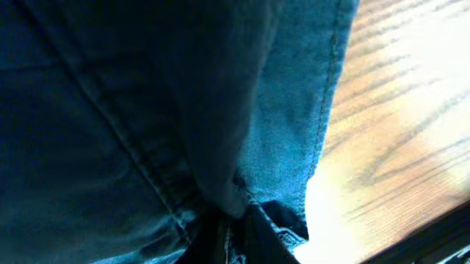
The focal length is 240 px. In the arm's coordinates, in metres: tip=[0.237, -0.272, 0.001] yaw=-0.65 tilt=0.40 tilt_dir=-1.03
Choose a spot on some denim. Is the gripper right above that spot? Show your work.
Denim: at (219, 132)
Going straight down, the gripper lands at: (234, 216)
Error right in the image: about -0.002 m
Error up in the image: about 0.036 m
Image right, in the arm's axes = (cos(yaw), sin(yaw)) = (cos(-0.65), sin(-0.65)) = (0.796, -0.605)
Image up, in the arm's axes = (-sin(yaw), cos(yaw)) = (0.605, 0.796)
Move = error right * image right + error up * image up = -0.002 * (0.796, -0.605) + 0.036 * (0.605, 0.796) = (0.020, 0.030) m
Target = tip + move = (0.237, -0.272) + (0.020, 0.030) = (0.257, -0.242) m
Length of the move = sqrt(0.020^2 + 0.030^2) = 0.036 m
Lined up (within 0.02 m)? 0.036 >= 0.02, so no
